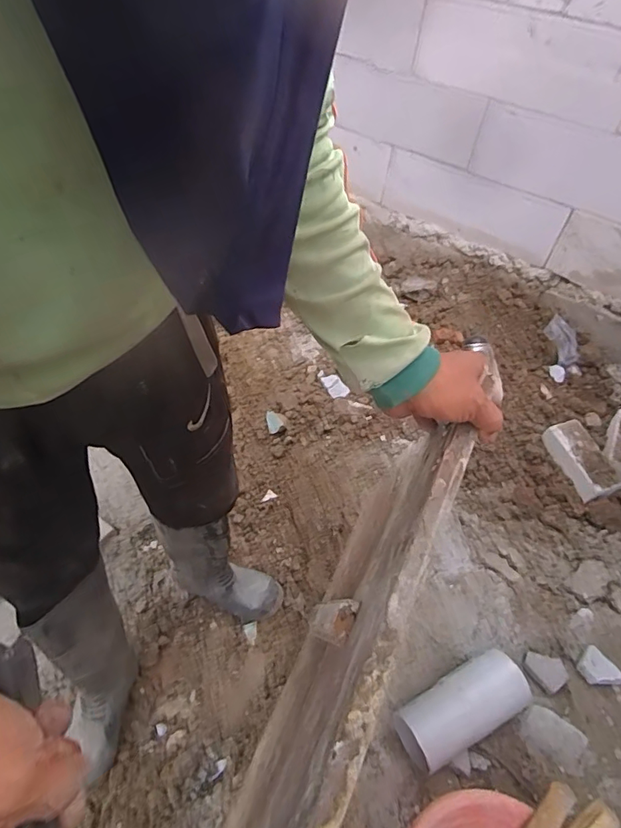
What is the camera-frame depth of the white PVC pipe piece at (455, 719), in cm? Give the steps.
Edge pixels: (405, 750), (520, 668)
Real span across the view: about 21.8 cm
Span in pixels = sqrt((520 - 405)^2 + (750 - 668)^2) = 141 px
Focal length: about 490 px
Depth = focal length * real span / span in pixels = 490 * 21.8 / 141 = 75.8 cm
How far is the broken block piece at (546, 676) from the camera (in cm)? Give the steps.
Edge pixels: (528, 651), (563, 687)
Real span across the view: about 8.8 cm
Span in pixels = sqrt((563 - 528)^2 + (687 - 651)^2) = 50 px
Depth = focal length * real span / span in pixels = 490 * 8.8 / 50 = 86.2 cm
